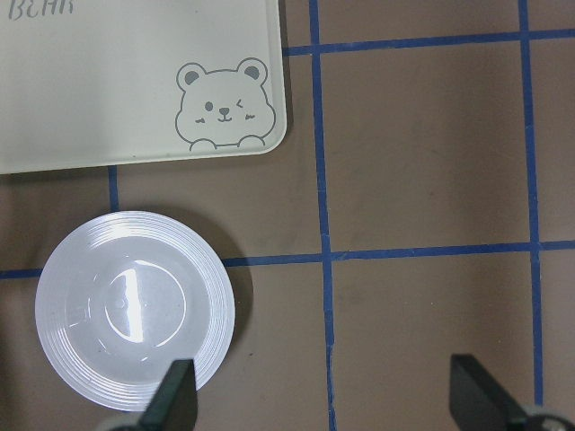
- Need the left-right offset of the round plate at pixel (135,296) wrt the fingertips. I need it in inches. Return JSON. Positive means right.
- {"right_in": -7.5}
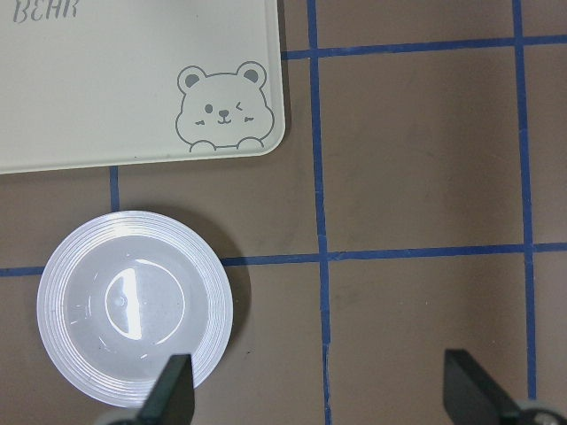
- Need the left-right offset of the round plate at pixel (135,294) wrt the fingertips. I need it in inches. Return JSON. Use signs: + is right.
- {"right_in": -7.5}
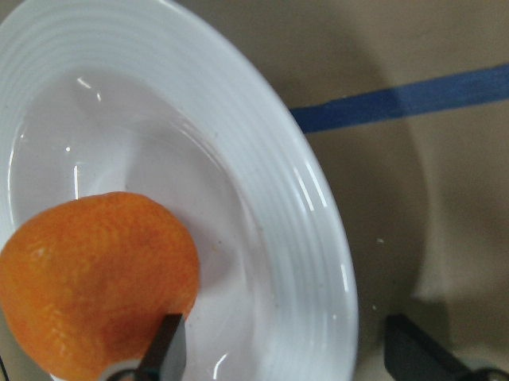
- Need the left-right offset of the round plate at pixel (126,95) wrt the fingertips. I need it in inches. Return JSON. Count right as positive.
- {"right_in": -2.5}
